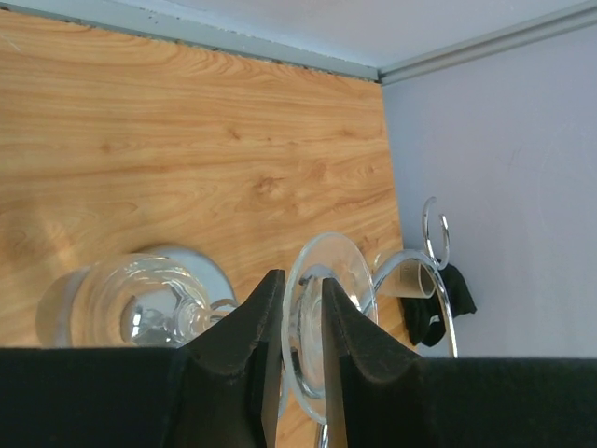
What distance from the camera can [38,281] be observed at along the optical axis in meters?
0.284

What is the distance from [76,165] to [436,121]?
0.645 meters

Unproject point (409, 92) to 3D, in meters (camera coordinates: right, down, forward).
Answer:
(0.217, -0.255, 0.782)

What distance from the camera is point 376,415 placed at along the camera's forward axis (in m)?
0.047

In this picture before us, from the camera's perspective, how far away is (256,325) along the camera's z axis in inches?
3.57

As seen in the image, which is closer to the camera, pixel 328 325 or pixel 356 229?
pixel 328 325

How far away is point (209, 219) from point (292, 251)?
0.448 feet

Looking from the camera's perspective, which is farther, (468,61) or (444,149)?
(444,149)

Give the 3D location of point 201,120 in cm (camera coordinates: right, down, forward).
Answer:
(-9.7, -10.4, 40.9)

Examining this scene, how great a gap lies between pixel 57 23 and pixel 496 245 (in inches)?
28.79

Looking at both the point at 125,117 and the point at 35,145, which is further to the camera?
the point at 125,117

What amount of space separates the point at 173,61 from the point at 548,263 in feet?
2.234

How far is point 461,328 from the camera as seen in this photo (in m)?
0.815

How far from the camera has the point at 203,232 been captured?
1.317ft

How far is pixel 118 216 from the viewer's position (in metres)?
0.333

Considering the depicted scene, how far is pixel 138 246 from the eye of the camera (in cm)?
34.5

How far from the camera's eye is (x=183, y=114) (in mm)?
391
